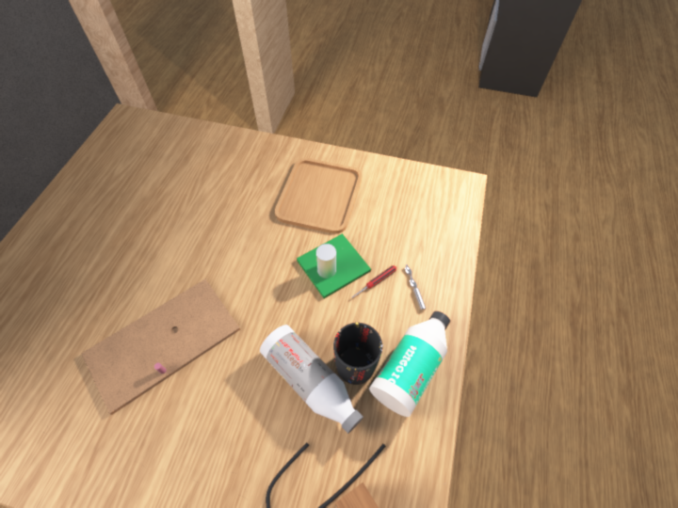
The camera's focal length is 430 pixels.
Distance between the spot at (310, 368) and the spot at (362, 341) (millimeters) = 94
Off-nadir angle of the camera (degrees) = 32
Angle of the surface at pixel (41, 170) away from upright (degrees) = 0
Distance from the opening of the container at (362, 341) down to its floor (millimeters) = 82
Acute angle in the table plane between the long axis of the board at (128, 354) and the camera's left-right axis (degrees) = 38
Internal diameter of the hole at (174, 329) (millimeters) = 12
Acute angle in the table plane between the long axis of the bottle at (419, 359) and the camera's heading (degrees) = 35
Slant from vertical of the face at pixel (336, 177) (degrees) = 90
